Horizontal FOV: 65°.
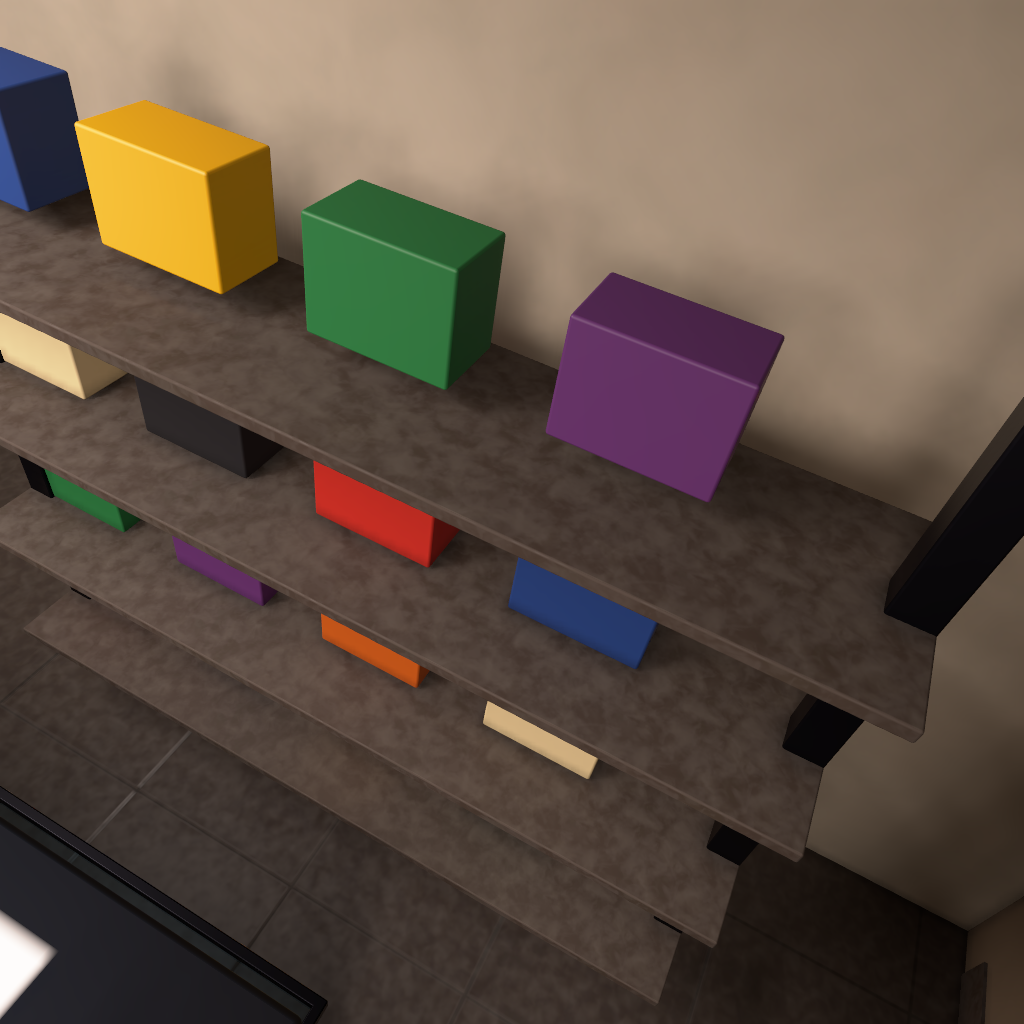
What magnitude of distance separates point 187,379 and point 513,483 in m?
0.572

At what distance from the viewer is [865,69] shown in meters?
1.355

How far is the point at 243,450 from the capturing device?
169.0 centimetres

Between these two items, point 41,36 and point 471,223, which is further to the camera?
point 41,36

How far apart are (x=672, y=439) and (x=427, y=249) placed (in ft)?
1.512

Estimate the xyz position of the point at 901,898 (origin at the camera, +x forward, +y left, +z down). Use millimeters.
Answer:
(2661, -1289, 1279)

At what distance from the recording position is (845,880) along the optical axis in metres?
2.678

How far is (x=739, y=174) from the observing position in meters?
1.546

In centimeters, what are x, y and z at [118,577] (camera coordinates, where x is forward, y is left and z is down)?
(206.6, 101.1, 16.8)

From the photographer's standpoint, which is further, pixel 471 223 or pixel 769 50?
pixel 769 50

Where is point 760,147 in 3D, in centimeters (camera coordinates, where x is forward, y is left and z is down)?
(150.0, -46.4, -68.0)

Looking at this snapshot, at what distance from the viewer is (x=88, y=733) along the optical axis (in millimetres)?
2676

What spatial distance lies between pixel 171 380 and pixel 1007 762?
2.208 meters

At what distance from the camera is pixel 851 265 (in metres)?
1.552

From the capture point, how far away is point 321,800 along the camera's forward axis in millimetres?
2189

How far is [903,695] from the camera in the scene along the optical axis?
107.7 centimetres

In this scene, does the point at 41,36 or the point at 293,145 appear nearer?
the point at 293,145

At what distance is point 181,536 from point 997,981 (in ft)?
8.391

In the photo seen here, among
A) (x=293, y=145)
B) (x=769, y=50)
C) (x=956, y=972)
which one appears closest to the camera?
(x=769, y=50)

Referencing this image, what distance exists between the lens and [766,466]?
1.382m

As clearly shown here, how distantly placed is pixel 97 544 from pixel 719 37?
1.873 meters

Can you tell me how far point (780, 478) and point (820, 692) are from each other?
416 mm

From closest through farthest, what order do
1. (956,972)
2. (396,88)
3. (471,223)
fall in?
1. (471,223)
2. (396,88)
3. (956,972)
